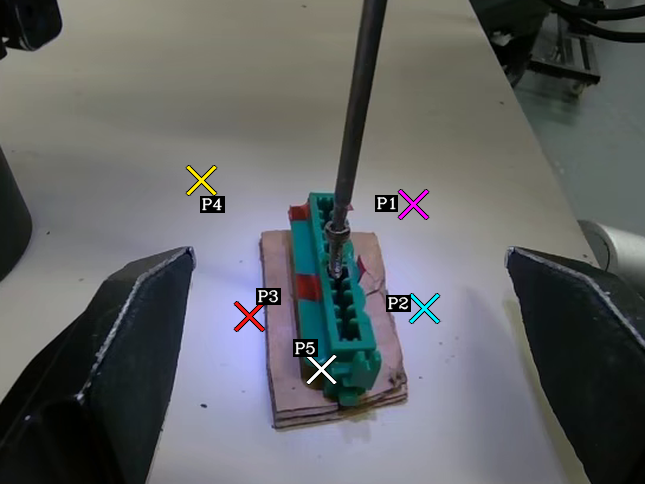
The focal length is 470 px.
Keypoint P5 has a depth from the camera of 93 millimeters.
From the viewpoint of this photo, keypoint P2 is 112 millimeters away.
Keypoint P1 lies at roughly 139 millimeters from the camera.
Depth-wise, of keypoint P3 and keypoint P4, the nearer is keypoint P3.
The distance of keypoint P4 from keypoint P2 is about 73 millimeters.
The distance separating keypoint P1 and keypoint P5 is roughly 64 millimeters.
